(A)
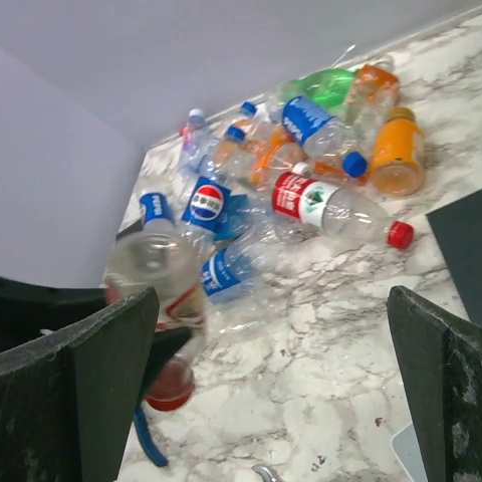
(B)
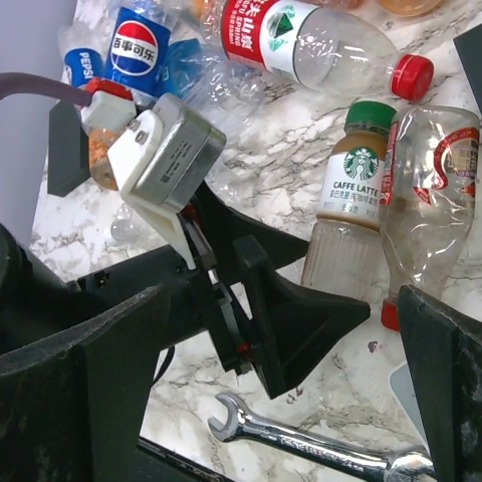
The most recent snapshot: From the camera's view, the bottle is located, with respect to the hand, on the right.
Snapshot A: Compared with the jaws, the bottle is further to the right in the image.
